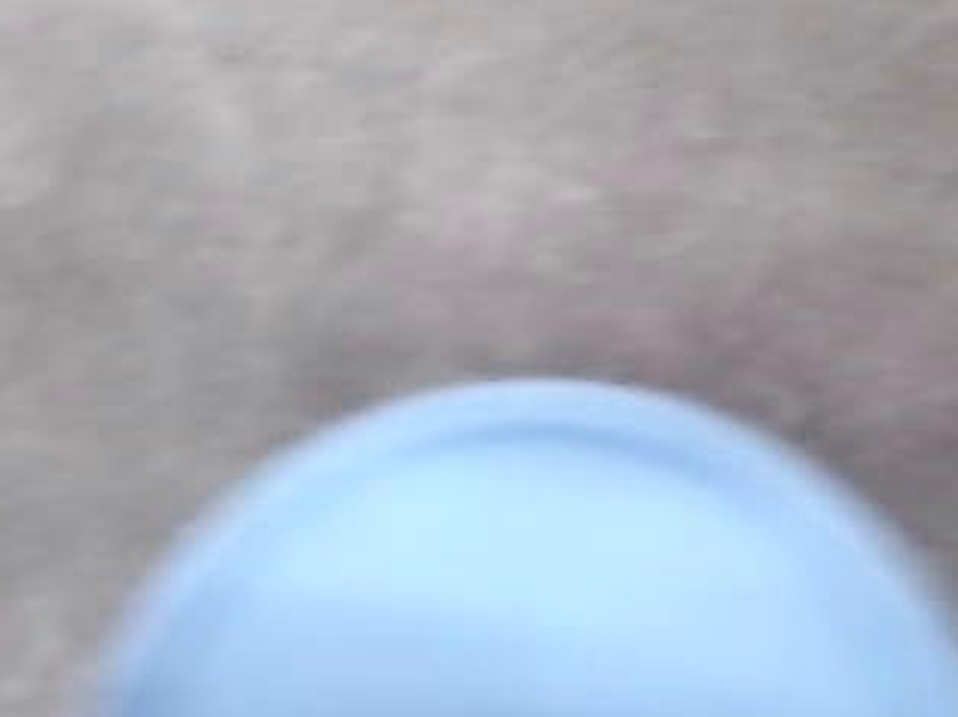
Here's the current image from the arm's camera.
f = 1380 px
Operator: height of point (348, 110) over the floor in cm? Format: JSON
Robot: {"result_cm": 0.0}
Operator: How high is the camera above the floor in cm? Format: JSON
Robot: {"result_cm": 19.2}
